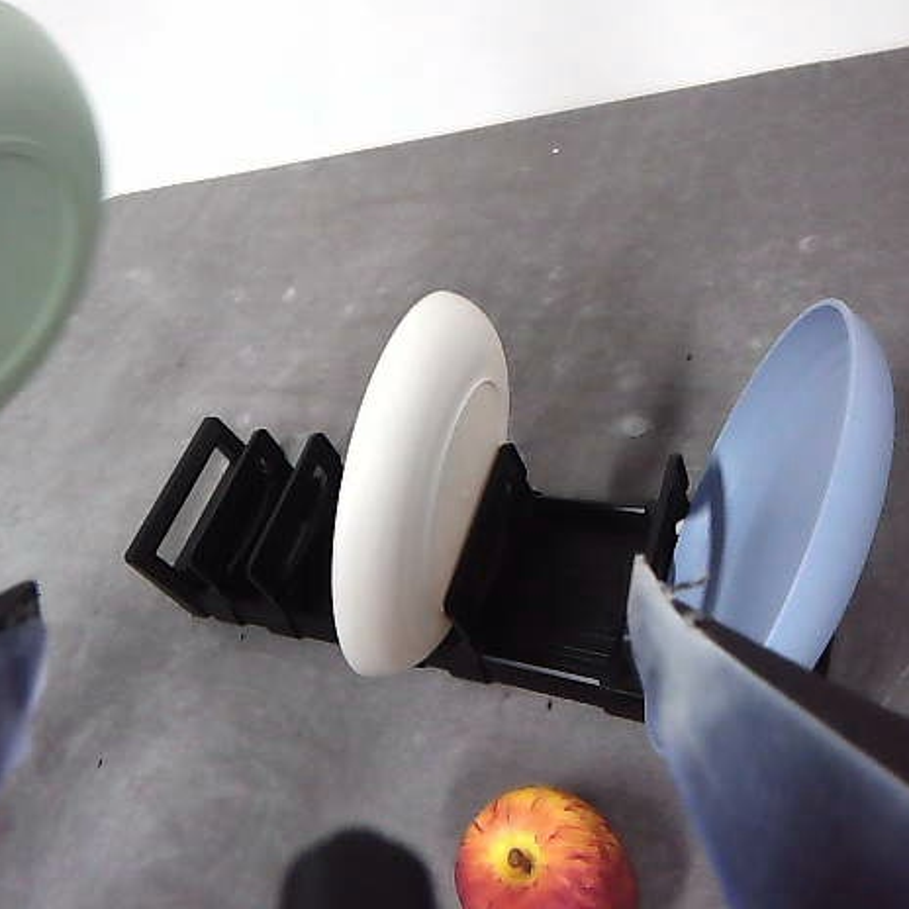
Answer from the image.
(1) left or right for the apple @ (539, 849)
Solution: right
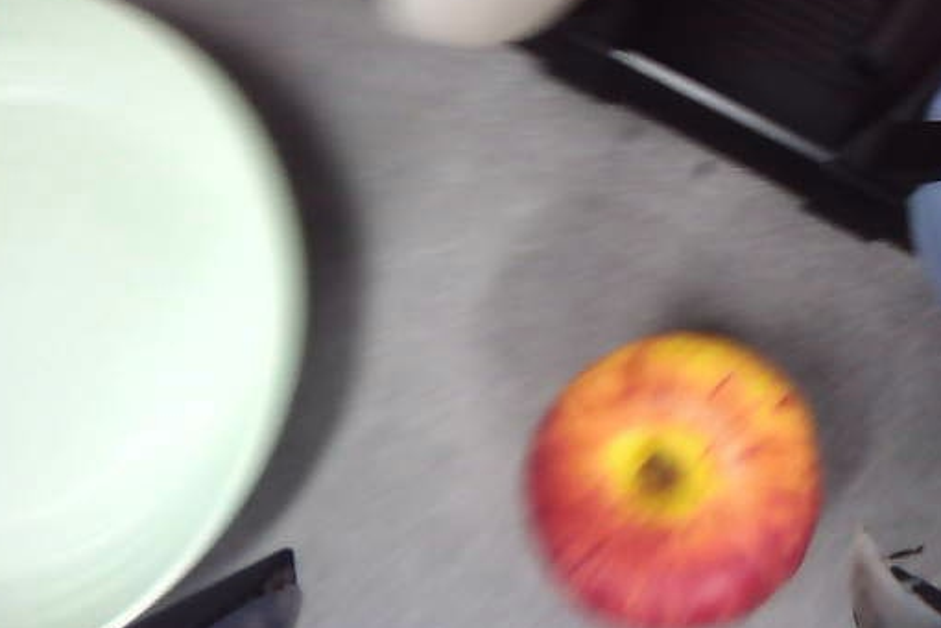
(2) left or right for the green plate @ (144, 290)
Solution: left
